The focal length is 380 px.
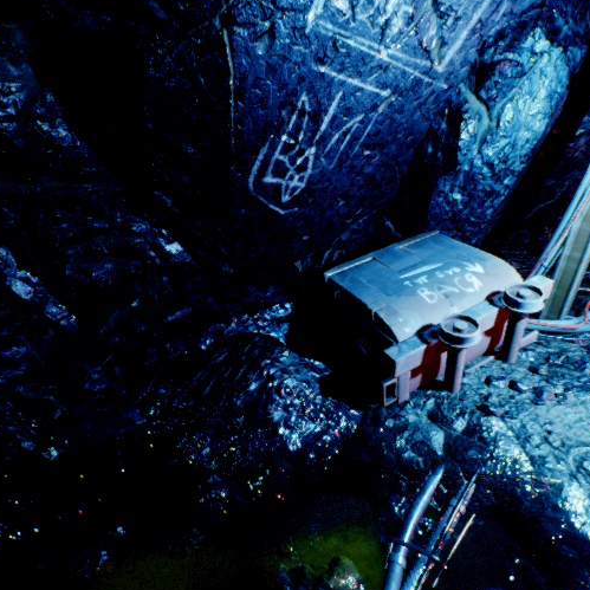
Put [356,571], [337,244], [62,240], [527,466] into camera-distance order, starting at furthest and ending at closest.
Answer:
[337,244], [62,240], [527,466], [356,571]

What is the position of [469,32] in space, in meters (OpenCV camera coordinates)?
(1.25, -1.86, 2.82)

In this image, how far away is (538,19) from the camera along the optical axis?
2.86 meters

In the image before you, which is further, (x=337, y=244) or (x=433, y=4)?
(x=337, y=244)

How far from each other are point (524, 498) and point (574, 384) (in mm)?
1186

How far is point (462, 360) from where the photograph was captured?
8.79ft

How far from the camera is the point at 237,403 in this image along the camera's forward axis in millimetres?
2651

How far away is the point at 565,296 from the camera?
3.43 metres

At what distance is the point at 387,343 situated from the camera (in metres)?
2.82

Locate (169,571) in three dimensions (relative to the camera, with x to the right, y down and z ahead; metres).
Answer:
(-0.67, 1.49, 1.94)

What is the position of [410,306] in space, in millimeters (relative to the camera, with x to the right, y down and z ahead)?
(890, 101, 2874)

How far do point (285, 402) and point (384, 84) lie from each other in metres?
2.41

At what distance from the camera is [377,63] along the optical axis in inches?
106

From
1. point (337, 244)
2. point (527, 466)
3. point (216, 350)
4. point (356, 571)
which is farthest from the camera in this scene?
point (337, 244)

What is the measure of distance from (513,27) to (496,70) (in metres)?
0.29

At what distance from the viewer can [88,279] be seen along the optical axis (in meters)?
3.44

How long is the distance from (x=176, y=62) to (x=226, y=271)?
1877 millimetres

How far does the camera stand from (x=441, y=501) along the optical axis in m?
2.14

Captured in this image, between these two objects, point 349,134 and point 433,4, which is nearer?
point 433,4

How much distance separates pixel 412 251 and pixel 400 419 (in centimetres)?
162

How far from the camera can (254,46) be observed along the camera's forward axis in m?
2.30

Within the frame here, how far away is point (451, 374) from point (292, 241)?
1.97 meters

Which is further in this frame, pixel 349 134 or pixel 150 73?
pixel 349 134
